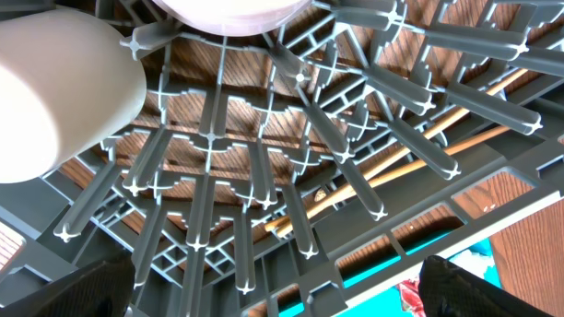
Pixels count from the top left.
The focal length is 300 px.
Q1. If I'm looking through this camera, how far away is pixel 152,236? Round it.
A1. About 23 cm.

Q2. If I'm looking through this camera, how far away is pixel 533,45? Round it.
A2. About 25 cm.

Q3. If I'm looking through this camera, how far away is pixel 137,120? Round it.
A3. About 23 cm.

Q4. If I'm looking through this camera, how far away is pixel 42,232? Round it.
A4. About 21 cm.

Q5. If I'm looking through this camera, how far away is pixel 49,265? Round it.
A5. About 20 cm.

